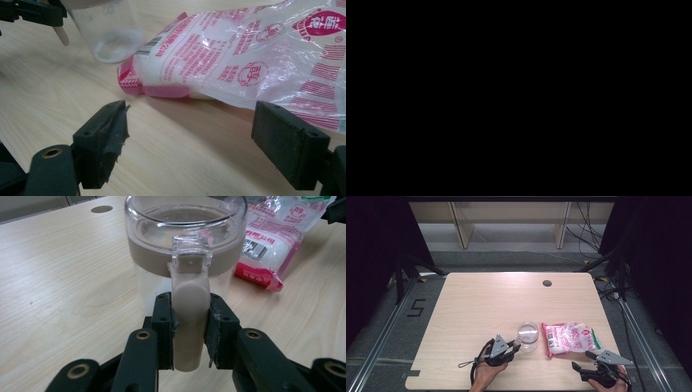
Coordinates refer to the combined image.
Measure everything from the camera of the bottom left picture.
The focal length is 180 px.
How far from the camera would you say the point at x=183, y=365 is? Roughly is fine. 10 centimeters
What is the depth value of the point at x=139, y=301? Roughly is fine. 20 centimeters
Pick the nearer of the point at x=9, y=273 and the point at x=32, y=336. the point at x=32, y=336
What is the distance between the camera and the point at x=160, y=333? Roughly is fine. 7 centimeters
